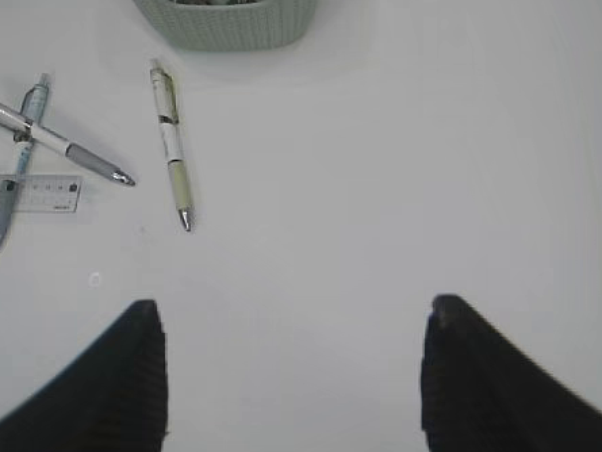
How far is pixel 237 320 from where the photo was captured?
46.8 cm

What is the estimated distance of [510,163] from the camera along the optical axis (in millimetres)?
492

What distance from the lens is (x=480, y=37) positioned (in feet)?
1.73

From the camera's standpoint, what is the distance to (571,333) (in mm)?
454

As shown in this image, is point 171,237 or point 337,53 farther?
point 337,53

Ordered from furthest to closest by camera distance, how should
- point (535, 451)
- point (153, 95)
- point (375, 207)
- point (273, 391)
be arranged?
point (153, 95) > point (375, 207) > point (273, 391) > point (535, 451)

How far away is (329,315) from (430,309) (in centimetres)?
7.0

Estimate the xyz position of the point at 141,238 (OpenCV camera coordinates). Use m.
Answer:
(-0.117, 0.009, 0.489)

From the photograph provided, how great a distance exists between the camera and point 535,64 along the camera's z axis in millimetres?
516

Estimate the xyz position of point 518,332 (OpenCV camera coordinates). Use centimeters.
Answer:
(14.6, 7.1, 45.6)

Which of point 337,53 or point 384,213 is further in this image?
point 337,53

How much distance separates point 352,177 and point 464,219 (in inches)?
3.41

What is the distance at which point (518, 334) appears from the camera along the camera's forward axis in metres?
0.46

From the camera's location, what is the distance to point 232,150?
1.663ft

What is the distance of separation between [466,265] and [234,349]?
171 millimetres

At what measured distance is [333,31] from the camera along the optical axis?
0.54m

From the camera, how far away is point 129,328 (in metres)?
0.10

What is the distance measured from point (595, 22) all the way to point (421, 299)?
26.8 centimetres

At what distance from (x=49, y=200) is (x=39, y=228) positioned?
0.069 ft

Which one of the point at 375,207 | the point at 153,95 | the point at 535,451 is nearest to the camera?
the point at 535,451

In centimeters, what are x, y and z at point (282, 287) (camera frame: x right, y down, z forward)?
(-1.3, 4.3, 47.3)

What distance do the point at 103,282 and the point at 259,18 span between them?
22.1cm
